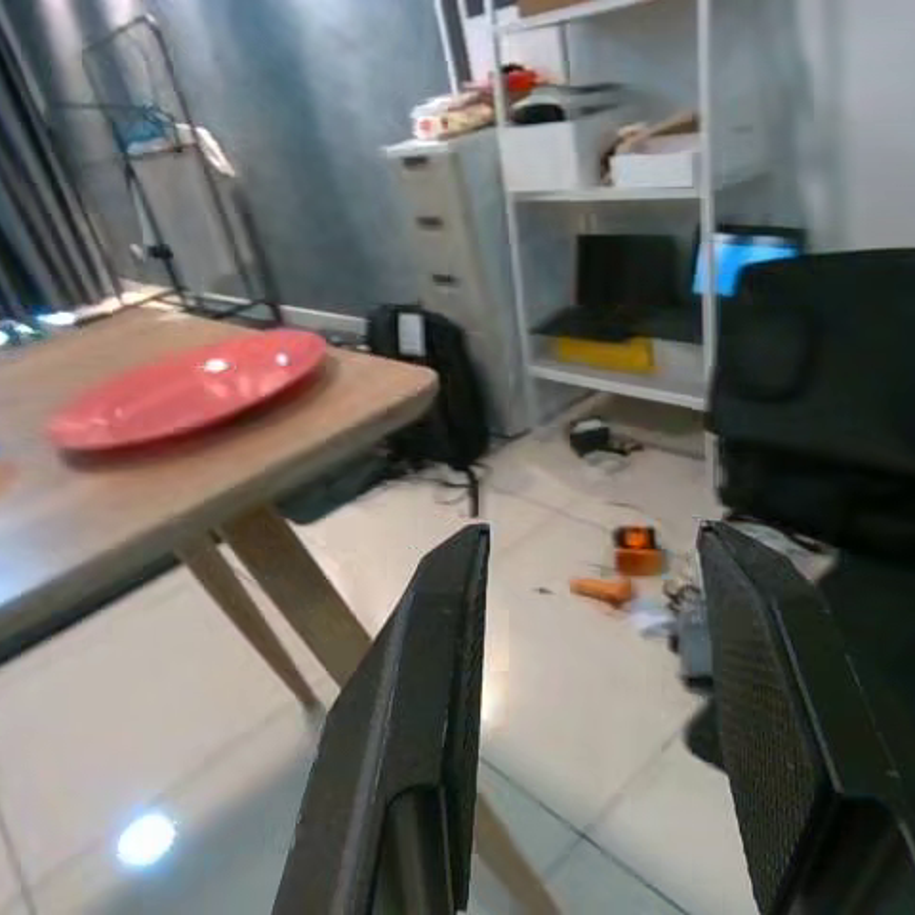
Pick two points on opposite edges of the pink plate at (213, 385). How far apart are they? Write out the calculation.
Real size ≈ 20.5 cm
Edge pixels: (51, 433), (327, 352)
Apparent size = sqrt((327 - 51)^2 + (433 - 352)^2) = 288 px
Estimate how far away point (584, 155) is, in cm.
148.5
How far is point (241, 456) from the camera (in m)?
0.486
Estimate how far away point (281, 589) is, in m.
0.575
